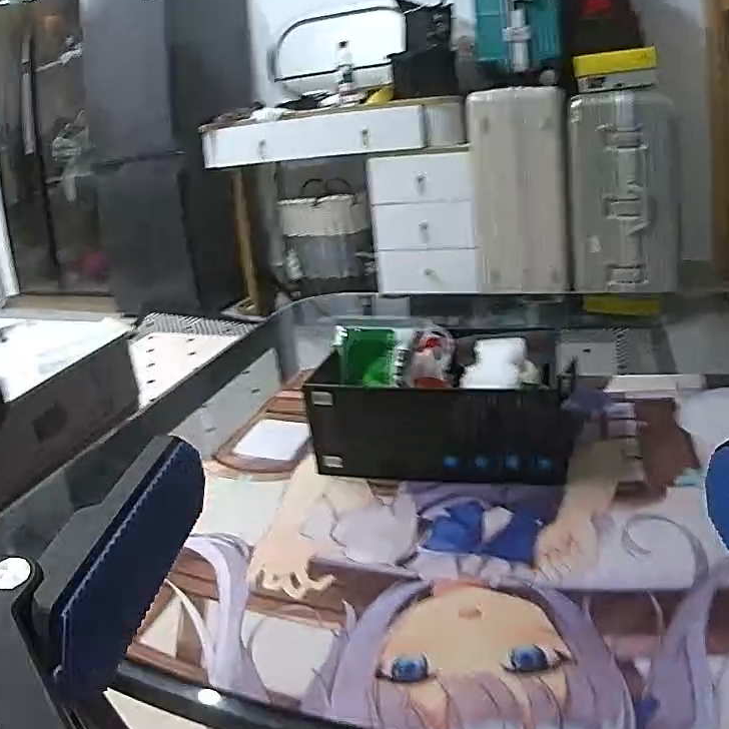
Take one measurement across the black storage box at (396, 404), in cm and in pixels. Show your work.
Physical size ≈ 17.6 cm
Edges: (304, 402), (565, 409)
Size in pixels = sqrt((565 - 304)^2 + (409 - 402)^2) = 261 px
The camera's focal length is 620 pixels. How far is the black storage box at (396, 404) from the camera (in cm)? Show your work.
Depth = focal length * physical size / size in pixels = 620 * 17.6 / 261 = 41.8 cm
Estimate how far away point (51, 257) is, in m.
2.499
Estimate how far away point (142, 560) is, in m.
0.081
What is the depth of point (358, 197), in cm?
212.3
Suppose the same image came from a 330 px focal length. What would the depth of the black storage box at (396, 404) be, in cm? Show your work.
Depth = focal length * physical size / size in pixels = 330 * 17.6 / 261 = 22.3 cm
